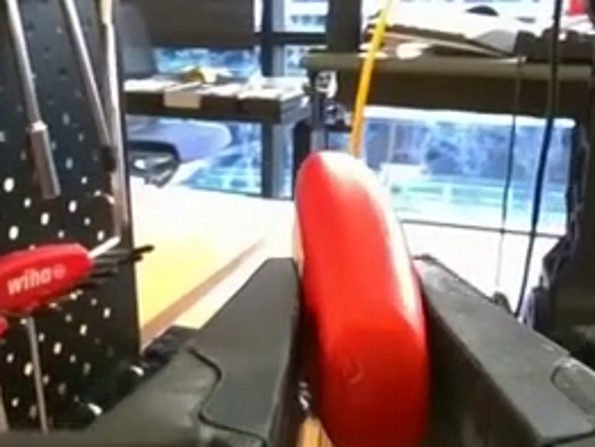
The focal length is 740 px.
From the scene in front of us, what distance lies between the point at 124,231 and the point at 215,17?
9.428ft

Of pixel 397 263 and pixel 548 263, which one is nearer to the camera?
pixel 397 263

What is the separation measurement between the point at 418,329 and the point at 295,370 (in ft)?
0.052

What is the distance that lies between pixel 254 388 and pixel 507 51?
86.4 cm

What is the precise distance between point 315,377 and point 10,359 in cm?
32.7

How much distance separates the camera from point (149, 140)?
3.020 metres

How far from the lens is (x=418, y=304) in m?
0.091

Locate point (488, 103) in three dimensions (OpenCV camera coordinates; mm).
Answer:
(223, -141, 866)

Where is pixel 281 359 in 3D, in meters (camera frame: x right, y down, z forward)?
(-0.002, 0.014, 0.076)

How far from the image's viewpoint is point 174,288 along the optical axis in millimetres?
918

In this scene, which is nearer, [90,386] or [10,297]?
[10,297]

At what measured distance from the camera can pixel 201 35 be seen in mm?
3184

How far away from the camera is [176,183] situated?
298.6 cm

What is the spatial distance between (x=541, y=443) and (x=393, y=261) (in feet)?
0.114

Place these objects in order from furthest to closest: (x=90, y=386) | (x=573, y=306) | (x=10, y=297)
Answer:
(x=573, y=306)
(x=90, y=386)
(x=10, y=297)

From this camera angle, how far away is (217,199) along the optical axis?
130.1cm

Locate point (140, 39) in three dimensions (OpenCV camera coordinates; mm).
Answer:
(-696, -809, 3174)

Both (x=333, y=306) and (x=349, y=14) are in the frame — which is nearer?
(x=333, y=306)

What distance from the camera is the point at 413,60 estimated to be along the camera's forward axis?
0.900 metres

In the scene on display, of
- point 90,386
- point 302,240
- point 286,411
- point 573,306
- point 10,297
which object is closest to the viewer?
point 286,411

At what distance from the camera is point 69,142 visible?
1.324 feet

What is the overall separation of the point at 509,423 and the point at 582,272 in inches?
19.19

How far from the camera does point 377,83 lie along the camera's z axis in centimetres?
93.0
